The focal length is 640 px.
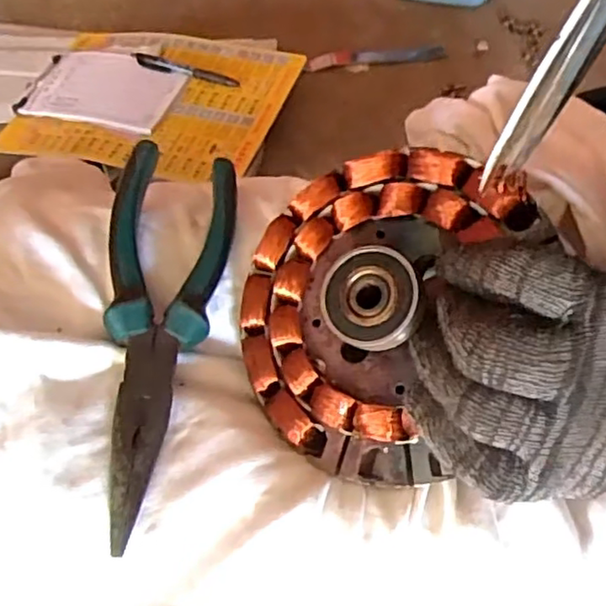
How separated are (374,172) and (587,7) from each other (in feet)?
0.336

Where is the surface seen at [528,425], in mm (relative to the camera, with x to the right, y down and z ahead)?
(74, 40, 211)

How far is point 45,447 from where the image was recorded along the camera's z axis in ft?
0.811

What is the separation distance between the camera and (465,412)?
8.34 inches

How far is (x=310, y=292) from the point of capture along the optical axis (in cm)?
28.9

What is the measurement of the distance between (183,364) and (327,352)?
6.5 centimetres

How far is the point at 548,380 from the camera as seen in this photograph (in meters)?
0.206

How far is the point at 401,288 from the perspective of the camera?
242 mm

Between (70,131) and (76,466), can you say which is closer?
(76,466)

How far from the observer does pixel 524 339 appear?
0.204m

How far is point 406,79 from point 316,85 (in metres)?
0.137

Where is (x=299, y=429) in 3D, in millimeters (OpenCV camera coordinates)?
(-2, 54, 273)

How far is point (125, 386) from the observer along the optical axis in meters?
0.261

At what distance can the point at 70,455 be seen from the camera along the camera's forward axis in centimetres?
24.9

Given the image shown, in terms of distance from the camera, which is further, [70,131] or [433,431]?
[70,131]

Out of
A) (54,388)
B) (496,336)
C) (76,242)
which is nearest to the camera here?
(496,336)

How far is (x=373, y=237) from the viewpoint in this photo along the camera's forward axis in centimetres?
28.4

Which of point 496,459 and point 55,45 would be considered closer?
point 496,459

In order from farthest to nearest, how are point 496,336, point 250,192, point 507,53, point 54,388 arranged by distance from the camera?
point 507,53 > point 250,192 > point 54,388 > point 496,336

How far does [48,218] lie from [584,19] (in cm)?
24.4

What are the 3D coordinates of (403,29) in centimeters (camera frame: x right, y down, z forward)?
(14.8, -40.4, 95.0)

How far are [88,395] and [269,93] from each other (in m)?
0.510

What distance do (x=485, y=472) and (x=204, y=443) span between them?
0.111m
